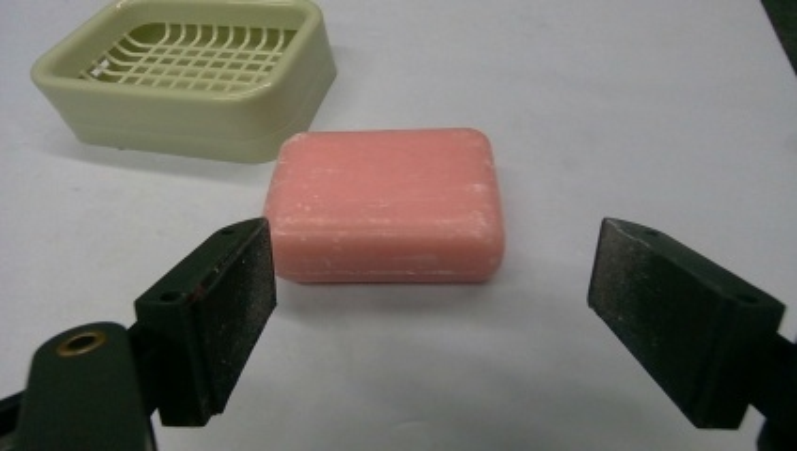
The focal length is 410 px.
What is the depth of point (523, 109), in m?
0.193
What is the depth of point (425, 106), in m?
0.199
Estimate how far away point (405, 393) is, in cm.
12.2
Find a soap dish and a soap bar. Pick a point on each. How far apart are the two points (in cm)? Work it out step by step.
Soap dish: at (192, 76), depth ≈ 20.4 cm
Soap bar: at (386, 203), depth ≈ 12.7 cm
Difference across the image ≈ 12.1 cm
Depth difference = 20.4 − 12.7 = 7.7 cm
Distance = √(difference across the image² + depth difference²) = √(12.1² + 7.7²) = 14.3 cm
